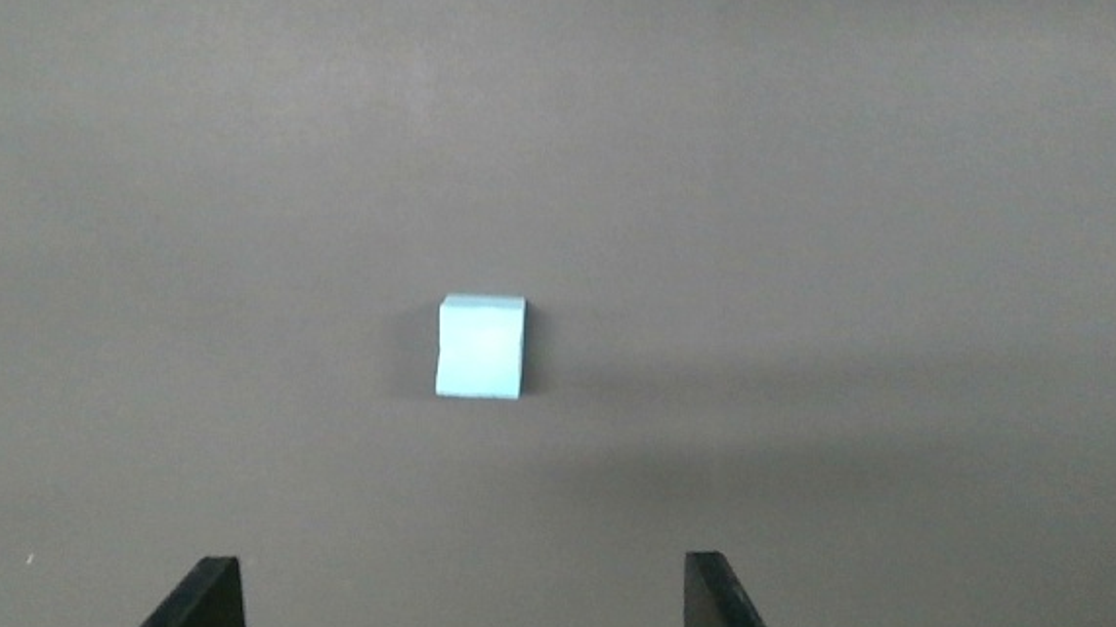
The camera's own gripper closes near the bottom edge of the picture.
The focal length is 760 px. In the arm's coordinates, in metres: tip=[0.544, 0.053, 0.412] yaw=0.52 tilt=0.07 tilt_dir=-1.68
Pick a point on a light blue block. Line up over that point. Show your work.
Light blue block: at (479, 327)
Going straight down, the gripper lands at: (520, 332)
Offset right in the image ≈ -0.028 m
Offset up in the image ≈ 0.003 m
Image right, in the arm's axes = (cos(yaw), sin(yaw)) = (cos(0.52), sin(0.52)) = (0.868, 0.497)
Image up, in the arm's axes = (-sin(yaw), cos(yaw)) = (-0.497, 0.868)
Move = offset right * image right + offset up * image up = -0.028 * (0.868, 0.497) + 0.003 * (-0.497, 0.868) = (-0.026, -0.011) m
Target = tip + move = (0.544, 0.053) + (-0.026, -0.011) = (0.518, 0.042) m
Distance to move = sqrt((-0.026)^2 + (-0.011)^2) = 0.028 m
Lined up before the move (within 0.02 m)? 0.028 >= 0.02, so no
